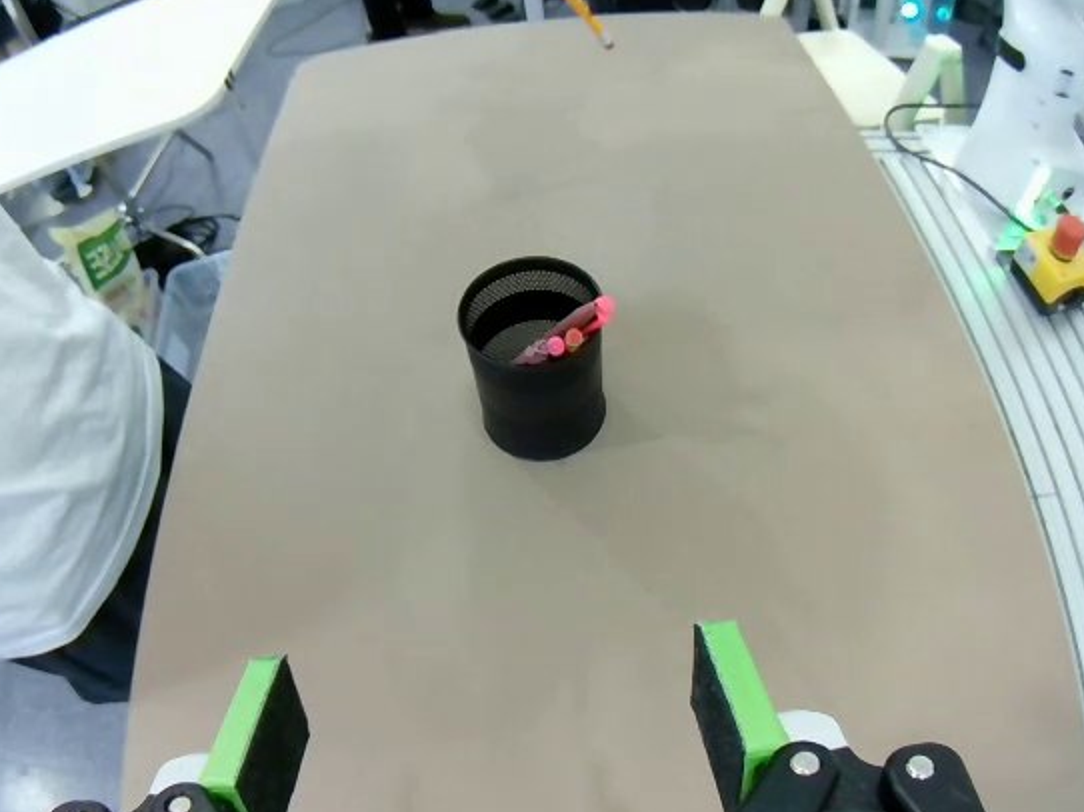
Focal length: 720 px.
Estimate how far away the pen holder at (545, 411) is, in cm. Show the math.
Real size ~ 12.3 cm
Edge pixels: (526, 258), (537, 458)
Size in pixels = sqrt((537 - 526)**2 + (458 - 258)**2) = 200 px
Distance = focal length * real size / size in pixels = 720 * 12.3 / 200 = 44.3 cm
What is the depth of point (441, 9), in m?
2.664
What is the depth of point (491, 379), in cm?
40.2
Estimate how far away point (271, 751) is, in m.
0.123
